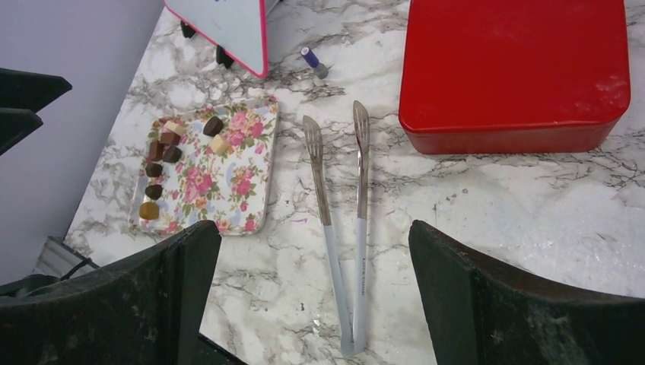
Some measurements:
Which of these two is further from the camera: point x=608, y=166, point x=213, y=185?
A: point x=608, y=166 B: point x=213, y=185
B
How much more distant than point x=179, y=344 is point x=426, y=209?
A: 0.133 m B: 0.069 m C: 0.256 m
C
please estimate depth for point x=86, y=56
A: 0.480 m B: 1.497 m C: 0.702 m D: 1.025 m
C
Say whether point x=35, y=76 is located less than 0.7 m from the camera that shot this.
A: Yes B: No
A
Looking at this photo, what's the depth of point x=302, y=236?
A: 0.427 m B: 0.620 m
A
